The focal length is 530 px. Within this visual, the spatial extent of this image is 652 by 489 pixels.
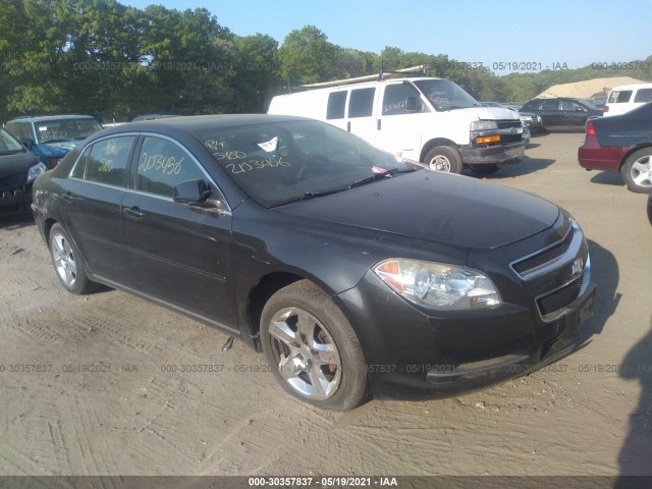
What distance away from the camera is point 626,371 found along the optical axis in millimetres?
3213

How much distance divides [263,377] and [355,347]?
103 cm

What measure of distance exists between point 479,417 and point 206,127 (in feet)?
8.87

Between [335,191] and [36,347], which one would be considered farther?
[36,347]

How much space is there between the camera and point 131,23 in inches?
1346

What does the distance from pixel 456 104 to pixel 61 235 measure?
741cm

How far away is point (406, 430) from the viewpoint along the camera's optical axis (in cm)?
290

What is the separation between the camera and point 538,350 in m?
2.75

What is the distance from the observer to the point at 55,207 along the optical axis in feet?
16.4

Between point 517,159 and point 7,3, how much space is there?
31.9 meters

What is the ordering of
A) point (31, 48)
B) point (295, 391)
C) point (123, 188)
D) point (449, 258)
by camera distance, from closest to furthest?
point (449, 258) < point (295, 391) < point (123, 188) < point (31, 48)

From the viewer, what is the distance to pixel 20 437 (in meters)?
3.12

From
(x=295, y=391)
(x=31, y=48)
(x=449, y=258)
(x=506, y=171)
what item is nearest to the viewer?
(x=449, y=258)

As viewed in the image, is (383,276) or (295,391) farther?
(295,391)

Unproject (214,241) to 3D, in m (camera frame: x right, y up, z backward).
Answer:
(-0.71, 0.02, -3.37)

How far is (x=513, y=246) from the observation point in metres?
2.79

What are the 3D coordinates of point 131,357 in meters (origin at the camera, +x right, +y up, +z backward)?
(-1.46, -0.84, -3.96)

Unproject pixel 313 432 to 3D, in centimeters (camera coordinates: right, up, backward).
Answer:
(-7, -105, -295)

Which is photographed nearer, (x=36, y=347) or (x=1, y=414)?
(x=1, y=414)

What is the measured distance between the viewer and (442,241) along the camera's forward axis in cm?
275

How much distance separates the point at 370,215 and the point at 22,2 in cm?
3677

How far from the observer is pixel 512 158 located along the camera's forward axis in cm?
981

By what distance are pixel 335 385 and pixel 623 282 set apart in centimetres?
296
